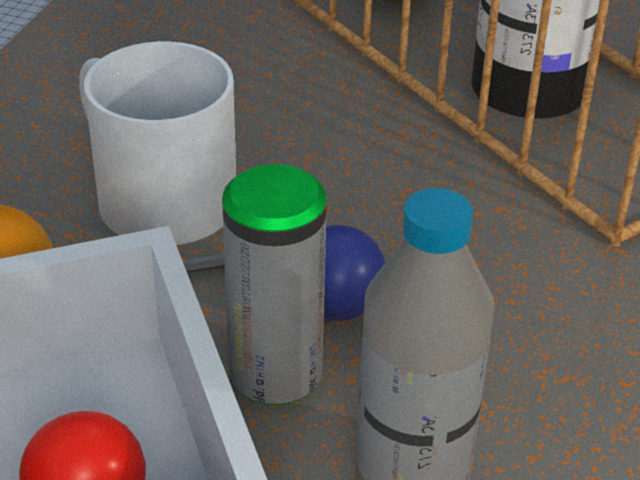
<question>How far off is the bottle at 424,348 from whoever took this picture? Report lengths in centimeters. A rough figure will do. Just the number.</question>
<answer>57</answer>
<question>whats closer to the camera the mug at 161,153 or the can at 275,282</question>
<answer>can</answer>
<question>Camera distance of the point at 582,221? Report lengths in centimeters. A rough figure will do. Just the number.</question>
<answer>84</answer>
